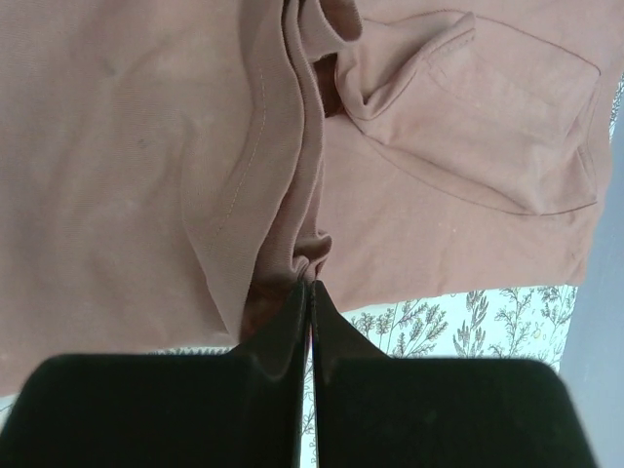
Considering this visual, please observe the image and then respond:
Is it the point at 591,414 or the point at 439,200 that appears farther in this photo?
the point at 591,414

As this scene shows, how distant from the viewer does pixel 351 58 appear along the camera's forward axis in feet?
0.561

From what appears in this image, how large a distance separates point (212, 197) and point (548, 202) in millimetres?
258

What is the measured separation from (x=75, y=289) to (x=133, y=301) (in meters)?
0.024

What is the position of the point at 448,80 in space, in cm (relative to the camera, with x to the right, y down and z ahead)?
(8.1, -9.4, 22.7)

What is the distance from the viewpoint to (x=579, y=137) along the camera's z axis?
11.62 inches

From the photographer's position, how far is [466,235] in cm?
26.9

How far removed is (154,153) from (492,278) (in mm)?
251

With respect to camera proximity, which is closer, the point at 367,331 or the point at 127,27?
the point at 127,27

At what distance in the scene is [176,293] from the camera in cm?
17.9

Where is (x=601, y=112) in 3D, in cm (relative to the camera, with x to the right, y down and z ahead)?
(23.0, -10.0, 30.2)

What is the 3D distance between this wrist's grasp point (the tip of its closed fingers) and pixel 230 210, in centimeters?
4.5

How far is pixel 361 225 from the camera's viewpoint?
228mm

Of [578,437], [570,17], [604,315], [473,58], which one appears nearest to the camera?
[578,437]

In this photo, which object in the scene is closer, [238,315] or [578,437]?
[578,437]

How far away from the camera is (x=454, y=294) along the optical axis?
28.1 cm

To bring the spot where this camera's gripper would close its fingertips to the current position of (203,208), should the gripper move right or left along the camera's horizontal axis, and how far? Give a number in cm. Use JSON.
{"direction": "left", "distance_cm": 4.6}

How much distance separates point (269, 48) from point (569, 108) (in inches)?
9.87

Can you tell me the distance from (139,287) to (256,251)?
69mm

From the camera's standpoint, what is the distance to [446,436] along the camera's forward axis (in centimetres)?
2.9

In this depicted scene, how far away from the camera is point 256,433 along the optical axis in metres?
0.041

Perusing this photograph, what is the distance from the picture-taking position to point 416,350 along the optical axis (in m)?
0.278

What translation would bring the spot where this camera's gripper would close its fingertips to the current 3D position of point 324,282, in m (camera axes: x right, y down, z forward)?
(0.008, 0.007, 0.077)

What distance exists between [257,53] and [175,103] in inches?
1.63

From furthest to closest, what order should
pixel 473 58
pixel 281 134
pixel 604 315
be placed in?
pixel 604 315 → pixel 473 58 → pixel 281 134

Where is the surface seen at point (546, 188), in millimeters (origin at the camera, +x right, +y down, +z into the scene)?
(177, -38, 287)

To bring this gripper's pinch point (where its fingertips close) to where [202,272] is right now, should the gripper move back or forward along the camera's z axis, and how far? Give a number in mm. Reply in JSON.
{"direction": "forward", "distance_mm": 29}
